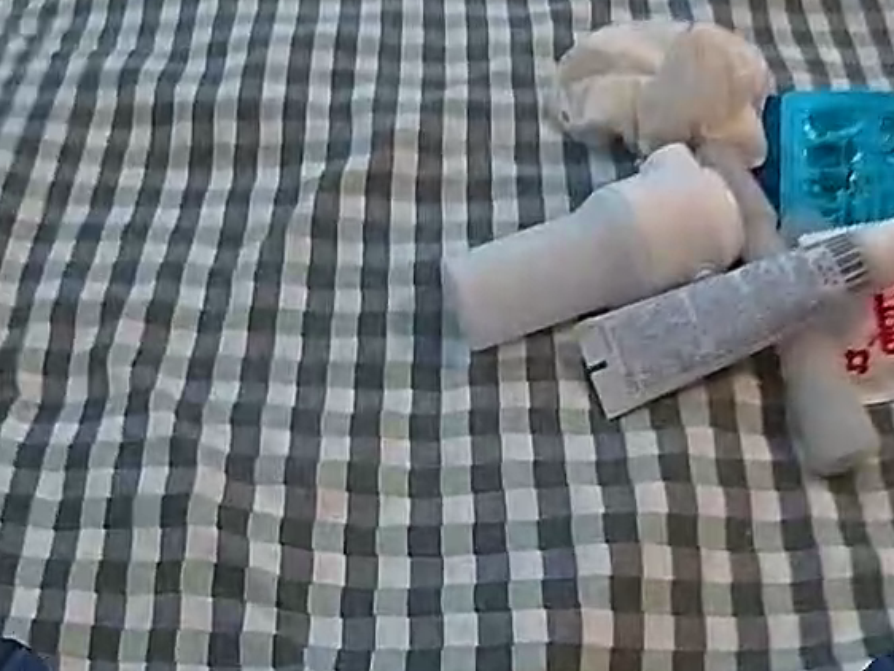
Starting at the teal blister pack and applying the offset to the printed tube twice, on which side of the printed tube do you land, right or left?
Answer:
left
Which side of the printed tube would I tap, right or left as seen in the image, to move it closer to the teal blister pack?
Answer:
left
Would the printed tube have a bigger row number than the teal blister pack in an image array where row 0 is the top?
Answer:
yes
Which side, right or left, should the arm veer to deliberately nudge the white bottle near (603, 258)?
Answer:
right
